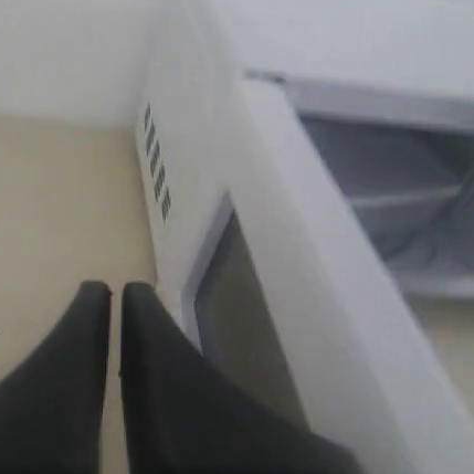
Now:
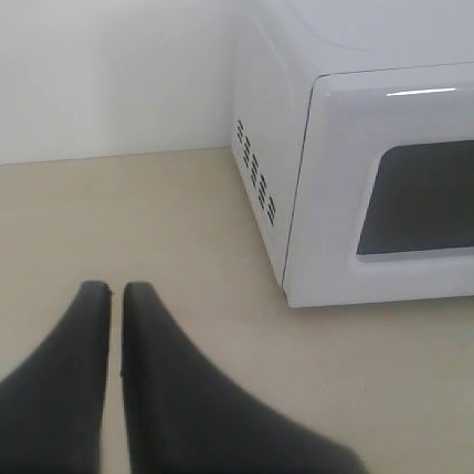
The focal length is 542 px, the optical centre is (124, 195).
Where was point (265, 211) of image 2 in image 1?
[159, 204]
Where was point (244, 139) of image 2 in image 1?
[150, 127]
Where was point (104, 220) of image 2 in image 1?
out of view
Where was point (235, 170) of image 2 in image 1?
[135, 158]
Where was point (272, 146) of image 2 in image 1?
[179, 140]
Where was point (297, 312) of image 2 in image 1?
hidden
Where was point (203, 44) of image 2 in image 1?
[125, 12]
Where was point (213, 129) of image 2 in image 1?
[119, 109]
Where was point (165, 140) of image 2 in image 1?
[64, 110]
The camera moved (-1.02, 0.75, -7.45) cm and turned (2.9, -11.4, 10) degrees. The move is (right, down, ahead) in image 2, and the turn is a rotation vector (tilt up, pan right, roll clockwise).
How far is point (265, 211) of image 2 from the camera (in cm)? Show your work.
Same point in image 1: (159, 204)
Lens distortion: small
Corrected for the turn = (159, 204) rotated by (-2.9, 11.4, -10) degrees = (273, 216)
Parallax in x = 273 - 265 = 8 px, too small to triangulate
Depth ≈ 59.1 cm
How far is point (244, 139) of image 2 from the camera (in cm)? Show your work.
Same point in image 1: (150, 127)
Lens distortion: small
Corrected for the turn = (150, 127) rotated by (-2.9, 11.4, -10) degrees = (249, 140)
Parallax in x = 249 - 244 = 5 px, too small to triangulate
Depth ≈ 66.9 cm
